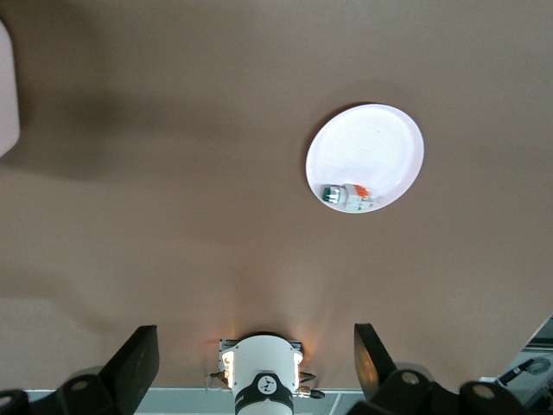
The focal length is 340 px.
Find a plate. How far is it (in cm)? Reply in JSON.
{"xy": [369, 147], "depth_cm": 52.7}
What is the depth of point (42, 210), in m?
0.551
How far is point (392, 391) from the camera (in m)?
0.098
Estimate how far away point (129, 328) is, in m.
0.722
